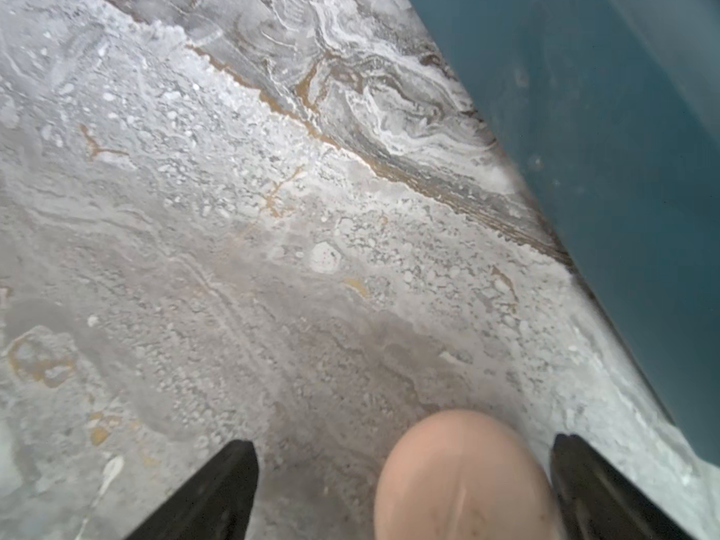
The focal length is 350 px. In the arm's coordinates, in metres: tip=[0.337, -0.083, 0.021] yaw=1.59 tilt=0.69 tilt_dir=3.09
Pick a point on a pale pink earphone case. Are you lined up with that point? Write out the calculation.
Pale pink earphone case: pixel (465, 483)
Where the gripper would land if lowered straight down: (402, 434)
Offset right in the image ≈ 0.015 m
Offset up in the image ≈ -0.006 m
Image right, in the arm's axes = (cos(yaw), sin(yaw)) = (cos(1.59), sin(1.59)) = (-0.019, 1.000)
Image up, in the arm's axes = (-sin(yaw), cos(yaw)) = (-1.000, -0.019)
Move = offset right × image right + offset up × image up = 0.015 × (-0.019, 1.000) + (-0.006) × (-1.000, -0.019) = (0.006, 0.015) m
New position = tip + move = (0.337, -0.083) + (0.006, 0.015) = (0.343, -0.068) m
Distance to move = √(0.006² + 0.015²) = 0.016 m
Lined up (within 0.02 m)? 0.016 < 0.02, so yes
